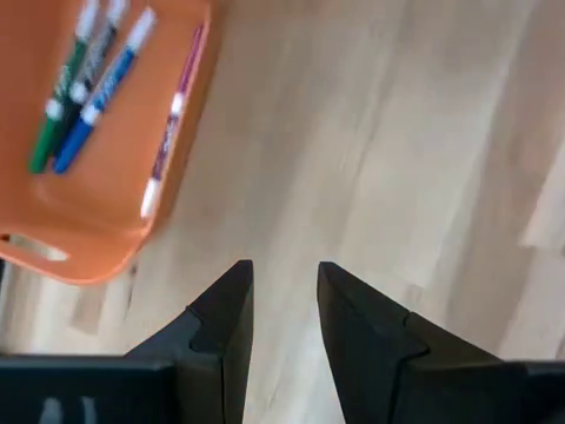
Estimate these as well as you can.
**how far away is the surface at column 349, row 240 from the camera in this shot**
26.5 cm

**Estimate how far from the lens the surface at column 210, row 33 is.**
22.4 cm

**Of the two, the surface at column 510, row 306 and the surface at column 205, row 322, which is closest to the camera?**
the surface at column 205, row 322

**Which one is less deep in the scene, the surface at column 230, row 287 or the surface at column 426, row 120?**
the surface at column 230, row 287

**Give me the depth of the surface at column 223, row 339.**
6.2 cm

